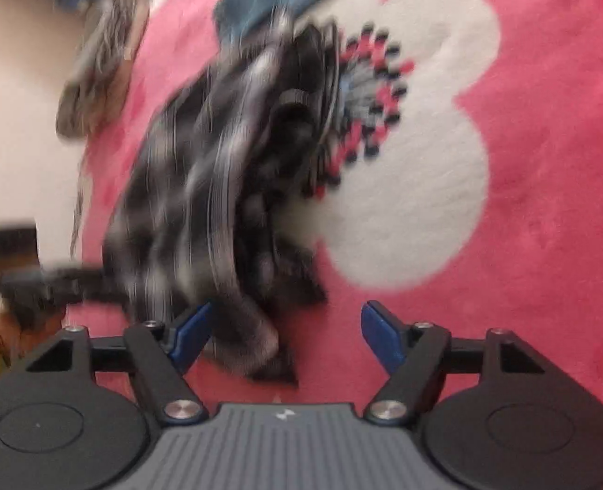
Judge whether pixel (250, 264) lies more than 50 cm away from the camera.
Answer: no
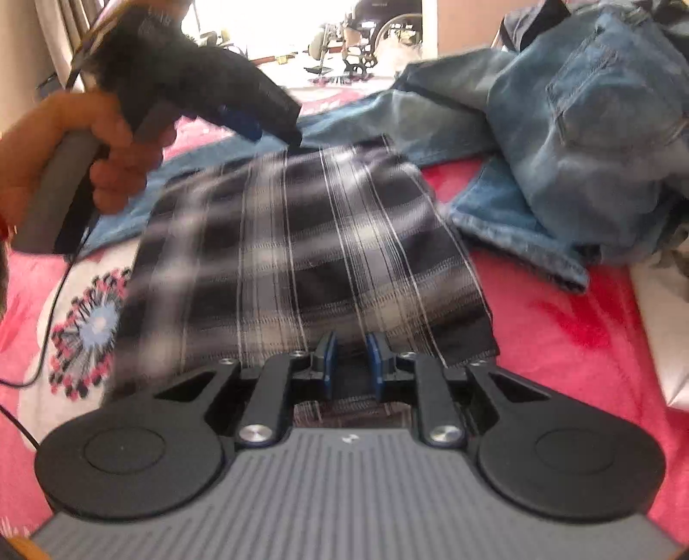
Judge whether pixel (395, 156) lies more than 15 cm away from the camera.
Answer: yes
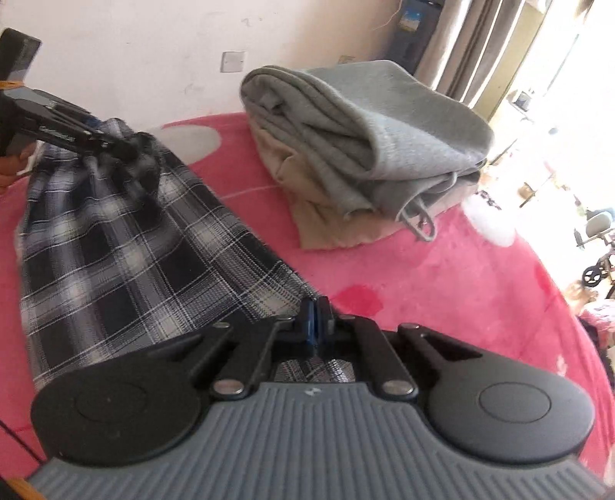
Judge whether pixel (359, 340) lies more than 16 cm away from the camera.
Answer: no
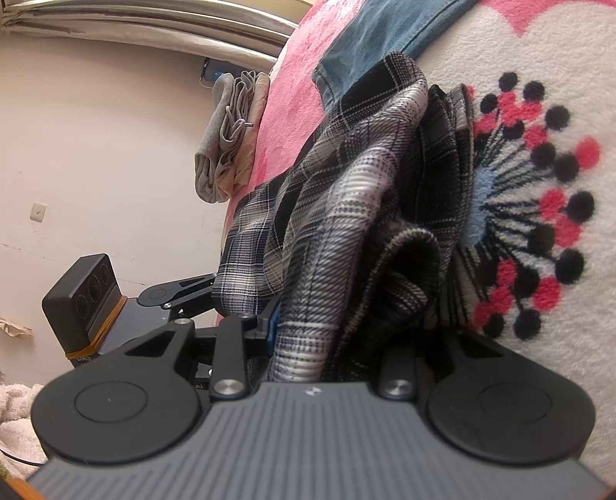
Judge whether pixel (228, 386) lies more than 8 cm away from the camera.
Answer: no
